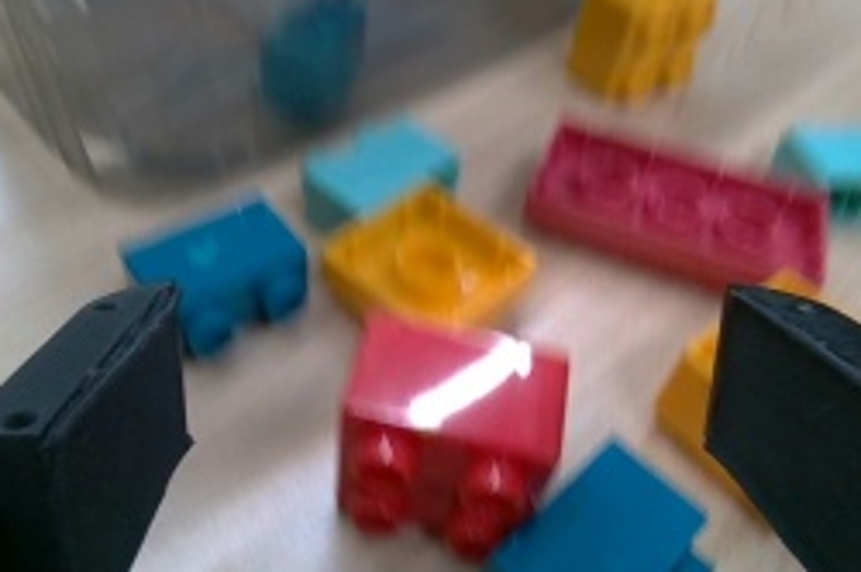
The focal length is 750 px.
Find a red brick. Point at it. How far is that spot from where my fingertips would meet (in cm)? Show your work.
Where the fingertips would meet: at (445, 335), depth ≈ 11.4 cm
Red brick: at (452, 422), depth ≈ 10.7 cm
Ahead = object depth - fingertip depth = 10.7 - 11.4 = -0.7 cm
Right of the fingertips ≈ 0.1 cm
Down from the fingertips ≈ 1.2 cm
Distance = √(ahead² + right² + down²) = √((-0.7)² + 0.1² + 1.2²) = 1.4 cm
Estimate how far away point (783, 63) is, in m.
0.238
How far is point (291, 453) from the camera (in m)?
0.135
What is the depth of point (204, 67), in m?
0.147
